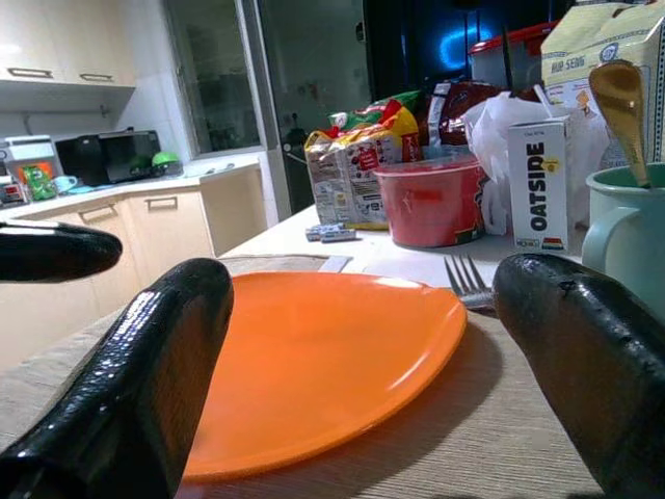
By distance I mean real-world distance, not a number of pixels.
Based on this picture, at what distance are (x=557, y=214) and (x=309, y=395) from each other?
0.28 m

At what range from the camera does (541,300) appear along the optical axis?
8.2cm

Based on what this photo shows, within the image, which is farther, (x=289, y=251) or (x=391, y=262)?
(x=289, y=251)

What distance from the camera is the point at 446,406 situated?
0.20 m

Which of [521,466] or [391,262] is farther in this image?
[391,262]

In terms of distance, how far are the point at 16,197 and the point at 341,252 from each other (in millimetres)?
1928

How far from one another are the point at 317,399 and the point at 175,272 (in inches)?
5.49

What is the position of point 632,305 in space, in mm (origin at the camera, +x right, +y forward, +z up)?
(49, 68, -10)

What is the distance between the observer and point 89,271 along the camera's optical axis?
21.7 cm

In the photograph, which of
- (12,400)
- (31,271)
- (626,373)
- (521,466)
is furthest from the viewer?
(12,400)

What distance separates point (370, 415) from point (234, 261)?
1.121ft

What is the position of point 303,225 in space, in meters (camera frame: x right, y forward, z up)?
(-0.043, 0.633, 0.029)

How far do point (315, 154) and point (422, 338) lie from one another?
38.8 centimetres

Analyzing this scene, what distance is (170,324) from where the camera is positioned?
6.8 cm

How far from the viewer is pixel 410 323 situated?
0.842 ft

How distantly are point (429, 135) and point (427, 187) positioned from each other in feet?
0.50

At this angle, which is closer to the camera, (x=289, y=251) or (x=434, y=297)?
(x=434, y=297)

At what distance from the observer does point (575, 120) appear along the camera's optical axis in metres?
0.36

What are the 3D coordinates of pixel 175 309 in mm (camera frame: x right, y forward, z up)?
(-27, 71, -11)

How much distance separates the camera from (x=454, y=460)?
6.50 inches

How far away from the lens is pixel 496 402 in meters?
0.19

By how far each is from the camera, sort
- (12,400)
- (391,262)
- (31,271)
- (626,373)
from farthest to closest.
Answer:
(391,262), (12,400), (31,271), (626,373)

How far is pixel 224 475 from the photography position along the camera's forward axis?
0.16m
